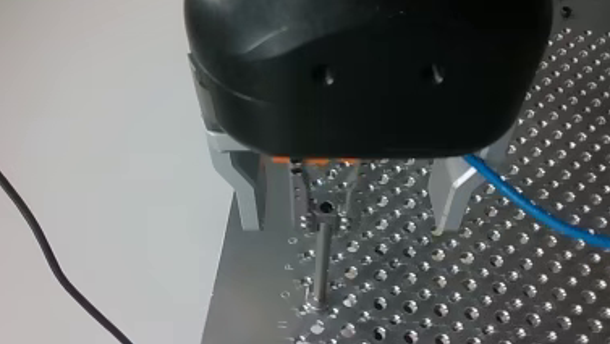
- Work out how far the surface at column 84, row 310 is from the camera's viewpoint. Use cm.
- about 33.1 centimeters
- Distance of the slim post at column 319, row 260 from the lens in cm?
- about 27.0 centimeters
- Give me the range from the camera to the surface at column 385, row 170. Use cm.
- about 38.3 centimeters
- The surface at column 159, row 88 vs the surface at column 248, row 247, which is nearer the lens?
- the surface at column 248, row 247
